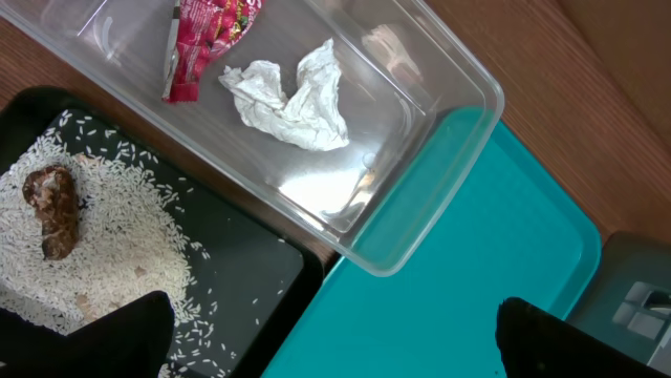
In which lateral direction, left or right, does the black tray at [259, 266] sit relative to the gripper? Left
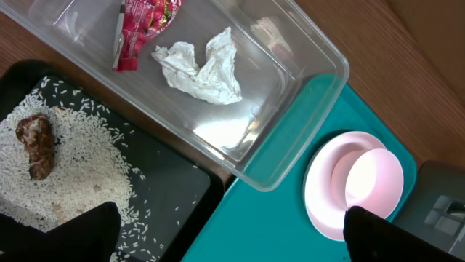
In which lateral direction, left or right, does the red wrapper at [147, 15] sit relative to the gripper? Left
